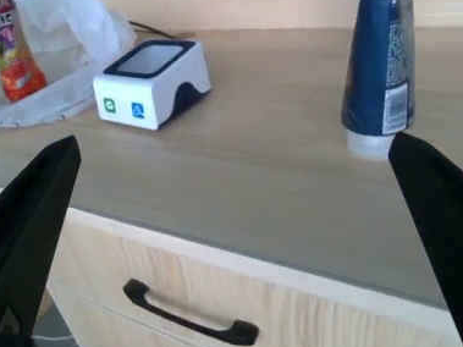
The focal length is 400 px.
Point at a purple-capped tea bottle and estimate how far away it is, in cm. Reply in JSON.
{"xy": [0, 18], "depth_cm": 54.9}
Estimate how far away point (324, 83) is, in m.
0.483
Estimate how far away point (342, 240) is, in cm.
28.3
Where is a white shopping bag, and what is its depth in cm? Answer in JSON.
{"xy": [64, 28], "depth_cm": 68.9}
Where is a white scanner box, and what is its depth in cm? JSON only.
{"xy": [152, 82], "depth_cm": 42.3}
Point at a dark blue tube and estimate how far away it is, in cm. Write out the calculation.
Location: (380, 48)
Edge pixels: (349, 51), (414, 51)
Size in pixels = 414 - 349 = 65 px
Actual size ~ 4.6 cm
Depth = focal length * actual size / size in pixels = 400 * 4.6 / 65 = 28.3 cm
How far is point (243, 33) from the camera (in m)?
0.710
